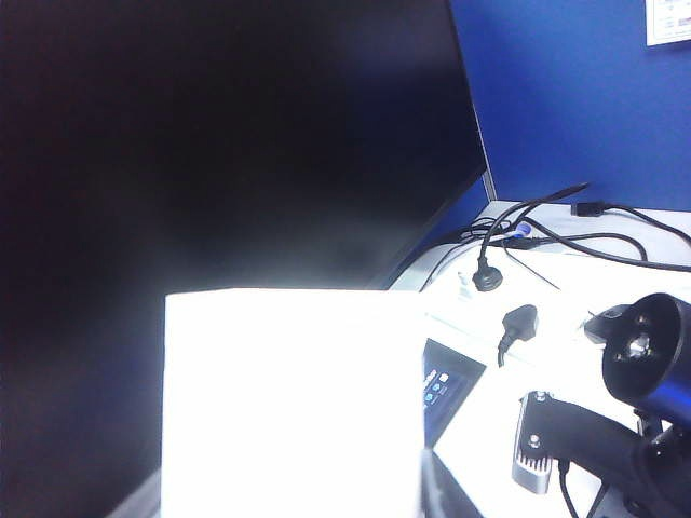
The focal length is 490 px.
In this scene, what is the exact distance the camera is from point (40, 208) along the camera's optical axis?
0.275 metres

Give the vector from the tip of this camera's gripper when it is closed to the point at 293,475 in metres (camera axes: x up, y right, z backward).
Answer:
(0.000, -0.001, 0.009)

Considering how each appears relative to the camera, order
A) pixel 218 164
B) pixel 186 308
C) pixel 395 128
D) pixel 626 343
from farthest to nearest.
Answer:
pixel 395 128, pixel 218 164, pixel 626 343, pixel 186 308

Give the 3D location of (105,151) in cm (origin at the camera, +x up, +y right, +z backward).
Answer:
(6.5, -14.9, -29.4)

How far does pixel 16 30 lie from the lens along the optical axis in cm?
25.1

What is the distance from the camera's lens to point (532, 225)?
0.786 meters

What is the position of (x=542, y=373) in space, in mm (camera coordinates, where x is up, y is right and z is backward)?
(-117, 194, -508)

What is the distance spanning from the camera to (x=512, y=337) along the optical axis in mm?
516

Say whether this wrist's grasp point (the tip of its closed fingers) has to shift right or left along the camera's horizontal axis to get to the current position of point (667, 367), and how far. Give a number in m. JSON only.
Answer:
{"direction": "right", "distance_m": 0.146}

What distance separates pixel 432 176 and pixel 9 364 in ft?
1.371

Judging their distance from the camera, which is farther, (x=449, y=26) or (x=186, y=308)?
(x=449, y=26)

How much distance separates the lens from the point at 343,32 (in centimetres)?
41.2

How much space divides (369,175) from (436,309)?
0.227 meters

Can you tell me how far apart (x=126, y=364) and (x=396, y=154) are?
309 mm

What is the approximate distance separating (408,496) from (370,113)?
40.9 centimetres

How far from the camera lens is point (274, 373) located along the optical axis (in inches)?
3.37

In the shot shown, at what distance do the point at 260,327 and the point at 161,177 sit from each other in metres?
0.269

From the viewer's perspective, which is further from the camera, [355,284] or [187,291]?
[355,284]

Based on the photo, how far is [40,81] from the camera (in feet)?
0.870

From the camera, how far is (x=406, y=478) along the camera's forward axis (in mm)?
84

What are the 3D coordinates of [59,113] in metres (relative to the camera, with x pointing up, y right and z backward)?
(0.082, -0.164, -0.274)

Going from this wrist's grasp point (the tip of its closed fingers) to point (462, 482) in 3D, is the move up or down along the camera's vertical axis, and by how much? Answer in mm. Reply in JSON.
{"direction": "down", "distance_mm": 164}

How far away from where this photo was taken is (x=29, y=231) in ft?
0.897

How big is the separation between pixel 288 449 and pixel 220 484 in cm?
1.3

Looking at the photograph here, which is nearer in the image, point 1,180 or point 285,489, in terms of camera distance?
point 285,489

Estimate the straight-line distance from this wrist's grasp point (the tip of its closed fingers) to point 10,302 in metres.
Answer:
0.255

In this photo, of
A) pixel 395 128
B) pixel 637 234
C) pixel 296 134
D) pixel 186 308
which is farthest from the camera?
pixel 637 234
